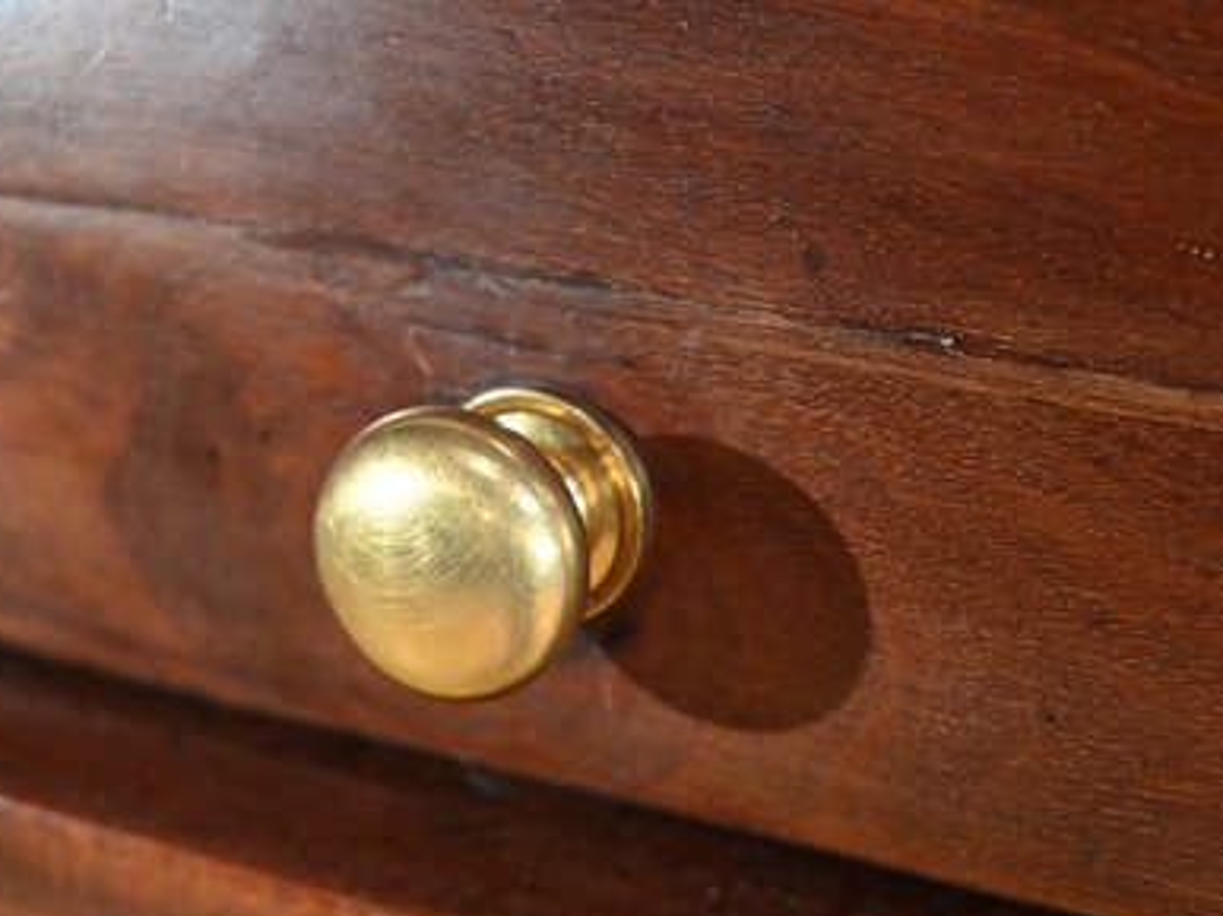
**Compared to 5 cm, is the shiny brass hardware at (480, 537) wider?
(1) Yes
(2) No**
2

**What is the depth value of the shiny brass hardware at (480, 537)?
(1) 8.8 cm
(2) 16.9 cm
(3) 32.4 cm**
3

